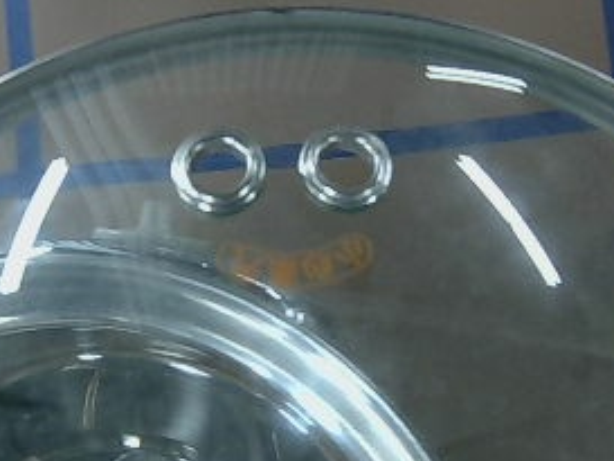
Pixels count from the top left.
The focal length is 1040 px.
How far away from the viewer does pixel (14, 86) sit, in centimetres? Its depth is about 19.1 centimetres.
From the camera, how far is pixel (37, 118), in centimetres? Looks like 19.4 centimetres.
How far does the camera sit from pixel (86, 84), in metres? About 0.195 metres from the camera.
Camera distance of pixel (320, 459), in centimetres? Pixel (320, 459) sits about 22.2 centimetres away.
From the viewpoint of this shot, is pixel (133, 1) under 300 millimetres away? No
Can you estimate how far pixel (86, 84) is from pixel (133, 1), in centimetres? About 25.4 centimetres, straight-line.
